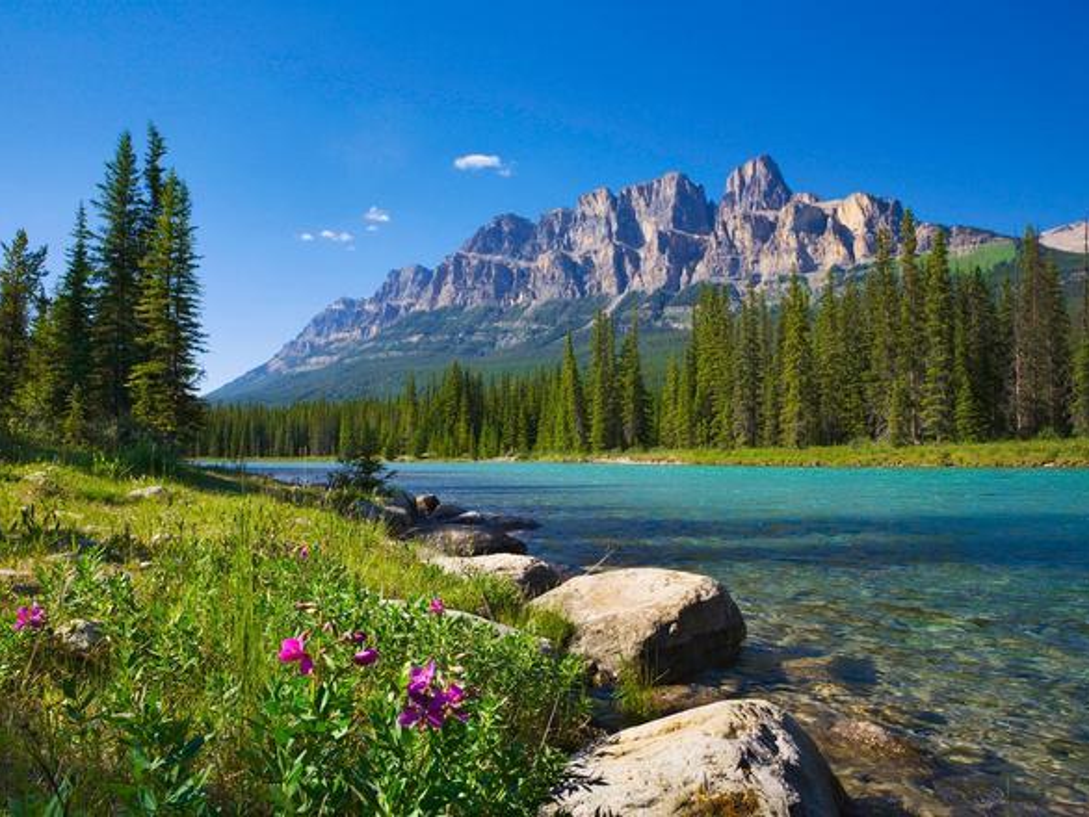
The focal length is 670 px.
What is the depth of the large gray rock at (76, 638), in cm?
395.6
